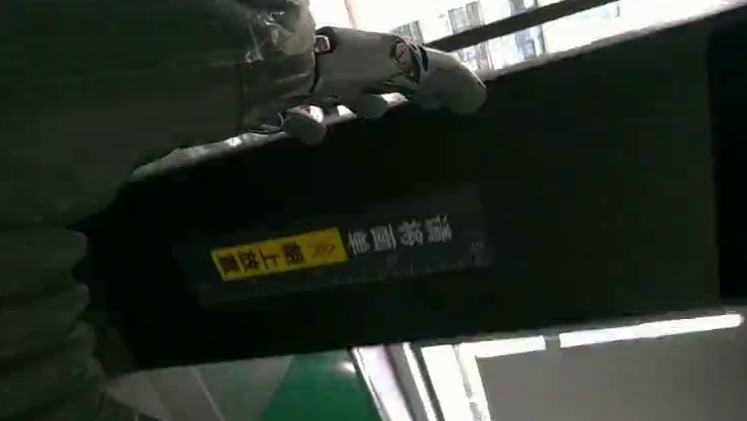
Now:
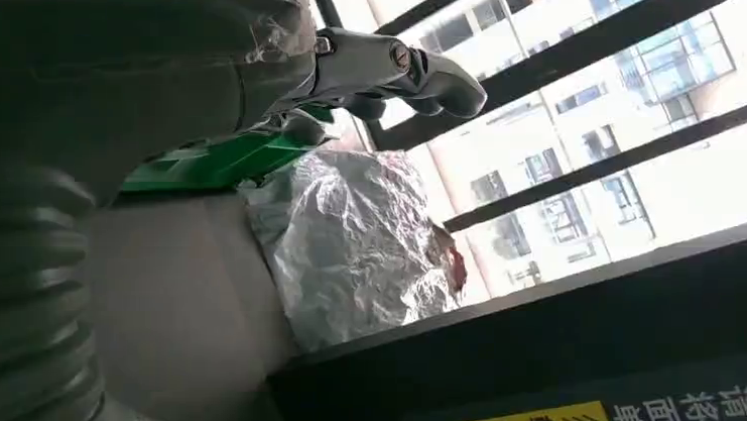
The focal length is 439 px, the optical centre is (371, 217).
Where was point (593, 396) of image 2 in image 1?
[331, 223]
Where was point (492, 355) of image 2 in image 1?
[249, 186]
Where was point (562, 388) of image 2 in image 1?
[306, 217]
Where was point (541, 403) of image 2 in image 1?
[291, 230]
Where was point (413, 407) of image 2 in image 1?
[186, 233]
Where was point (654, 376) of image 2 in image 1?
[379, 207]
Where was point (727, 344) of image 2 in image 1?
[435, 180]
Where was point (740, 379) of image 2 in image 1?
[441, 210]
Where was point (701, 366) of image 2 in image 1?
[414, 199]
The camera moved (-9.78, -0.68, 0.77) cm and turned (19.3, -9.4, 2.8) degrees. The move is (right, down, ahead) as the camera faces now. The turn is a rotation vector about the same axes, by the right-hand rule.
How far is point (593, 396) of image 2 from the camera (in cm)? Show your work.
In image 1: (331, 223)
Lens distortion: small
Corrected for the turn = (331, 223) rotated by (-19.3, 9.4, -2.8) degrees = (408, 378)
Parallax in x = 408 - 593 = -185 px
Pixels from centre = 408 - 371 = 37 px
Depth = (focal length * move right - pixels from centre * move ahead) / parallax = (439 * (-9.78) - 37 * 0.77) / (-185) = (-4293.42 - 28.49) / (-185) = -4321.91 / (-185) = 23.4 cm
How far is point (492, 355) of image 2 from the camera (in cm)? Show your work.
In image 1: (249, 186)
Lens distortion: small
Corrected for the turn = (249, 186) rotated by (-19.3, 9.4, -2.8) degrees = (324, 340)
Parallax in x = 324 - 492 = -168 px
Pixels from centre = 324 - 371 = -47 px
Depth = (focal length * move right - pixels from centre * move ahead) / parallax = (439 * (-9.78) - (-47) * 0.77) / (-168) = (-4293.42 - (-36.19)) / (-168) = -4257.23 / (-168) = 25.3 cm
